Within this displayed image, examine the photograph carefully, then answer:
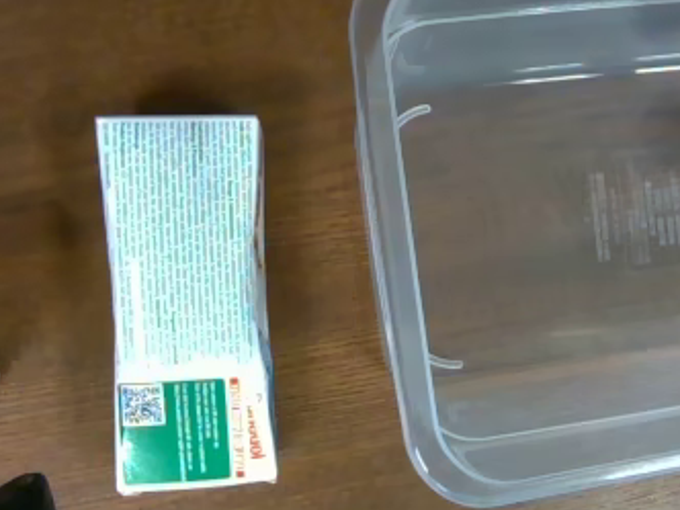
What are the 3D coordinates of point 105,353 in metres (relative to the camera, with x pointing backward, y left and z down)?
(-0.241, 0.082, 0.035)

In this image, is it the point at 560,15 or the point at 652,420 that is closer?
the point at 560,15

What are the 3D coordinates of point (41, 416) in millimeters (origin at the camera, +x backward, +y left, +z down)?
(-238, 104, 57)

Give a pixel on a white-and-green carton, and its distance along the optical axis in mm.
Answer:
(191,302), 213 mm

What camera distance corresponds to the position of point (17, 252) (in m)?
0.240

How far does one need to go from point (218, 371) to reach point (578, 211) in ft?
0.494

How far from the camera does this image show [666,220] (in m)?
0.262

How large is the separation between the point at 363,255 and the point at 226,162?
0.209ft

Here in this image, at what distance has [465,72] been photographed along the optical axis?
253 millimetres

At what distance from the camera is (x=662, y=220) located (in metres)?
0.262

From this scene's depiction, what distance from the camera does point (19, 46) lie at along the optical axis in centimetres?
24.2

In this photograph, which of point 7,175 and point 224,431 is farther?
point 7,175

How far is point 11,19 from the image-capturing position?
24.3cm

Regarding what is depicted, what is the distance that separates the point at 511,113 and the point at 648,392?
12.5cm

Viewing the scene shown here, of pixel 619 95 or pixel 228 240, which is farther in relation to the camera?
pixel 619 95

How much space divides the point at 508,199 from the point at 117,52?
0.154 m

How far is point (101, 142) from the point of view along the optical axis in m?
0.214

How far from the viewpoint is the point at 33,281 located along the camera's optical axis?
24.0 centimetres
